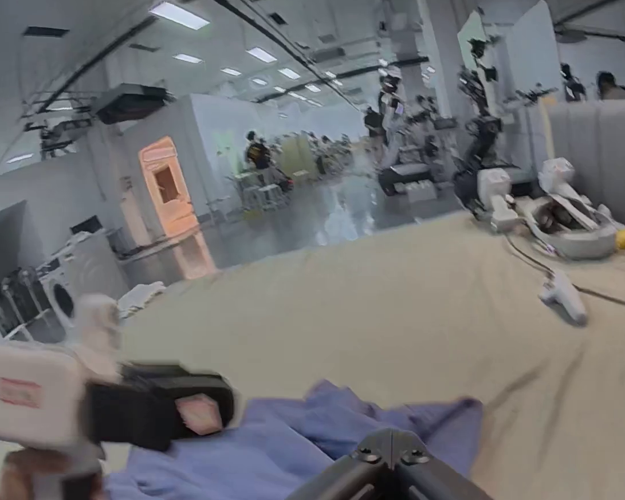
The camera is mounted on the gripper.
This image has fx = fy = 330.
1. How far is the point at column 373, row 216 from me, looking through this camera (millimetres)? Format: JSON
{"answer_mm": 3503}
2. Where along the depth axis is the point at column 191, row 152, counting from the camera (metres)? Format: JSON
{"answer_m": 6.979}
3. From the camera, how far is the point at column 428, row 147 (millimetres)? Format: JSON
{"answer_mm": 4502}
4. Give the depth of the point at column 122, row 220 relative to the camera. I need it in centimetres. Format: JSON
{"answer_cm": 693.8}
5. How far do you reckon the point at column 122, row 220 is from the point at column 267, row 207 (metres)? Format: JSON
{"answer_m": 3.724}
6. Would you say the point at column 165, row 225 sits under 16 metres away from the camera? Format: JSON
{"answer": true}
